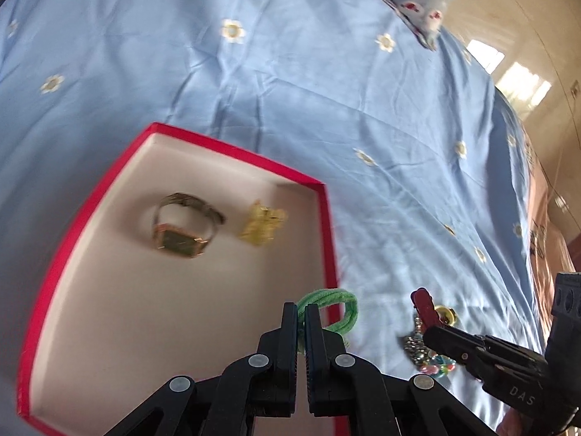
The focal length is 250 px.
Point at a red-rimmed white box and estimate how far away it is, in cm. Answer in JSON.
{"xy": [105, 189], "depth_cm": 15.7}
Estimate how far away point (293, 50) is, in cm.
35.6
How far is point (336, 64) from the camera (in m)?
0.393
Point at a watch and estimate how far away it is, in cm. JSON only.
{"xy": [183, 233], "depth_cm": 17.2}
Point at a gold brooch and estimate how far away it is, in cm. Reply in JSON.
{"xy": [264, 222], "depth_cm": 21.8}
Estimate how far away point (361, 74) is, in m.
0.415
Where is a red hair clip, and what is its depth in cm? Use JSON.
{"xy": [423, 305], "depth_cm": 18.3}
